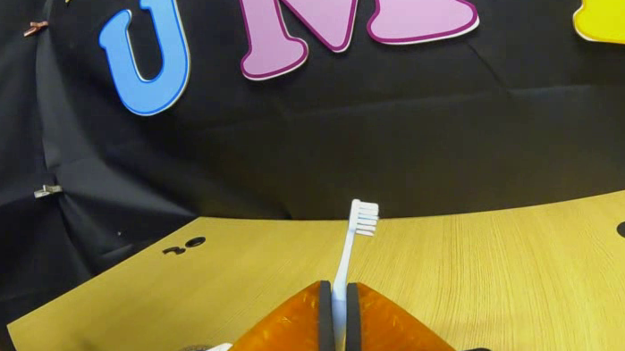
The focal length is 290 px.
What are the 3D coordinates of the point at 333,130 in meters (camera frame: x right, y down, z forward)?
(0.033, -0.079, 0.445)

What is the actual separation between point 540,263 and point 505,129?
0.217 metres

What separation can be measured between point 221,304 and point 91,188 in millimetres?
727

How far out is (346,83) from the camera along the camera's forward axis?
0.394 m

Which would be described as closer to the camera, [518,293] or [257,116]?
[518,293]

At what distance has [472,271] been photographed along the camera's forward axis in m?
0.303

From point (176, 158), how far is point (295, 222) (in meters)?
0.328

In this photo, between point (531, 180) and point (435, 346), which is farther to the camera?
point (531, 180)

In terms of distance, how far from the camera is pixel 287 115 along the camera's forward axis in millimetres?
460

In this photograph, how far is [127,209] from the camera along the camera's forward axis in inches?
31.39

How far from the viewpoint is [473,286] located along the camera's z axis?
27.8cm

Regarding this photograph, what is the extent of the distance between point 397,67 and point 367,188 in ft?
0.772

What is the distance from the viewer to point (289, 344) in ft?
0.283

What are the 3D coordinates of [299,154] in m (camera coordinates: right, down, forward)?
(-0.022, -0.040, 0.497)

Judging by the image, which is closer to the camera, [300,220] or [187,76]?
[187,76]

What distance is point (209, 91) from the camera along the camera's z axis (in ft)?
1.607

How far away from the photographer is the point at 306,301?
4.84 inches
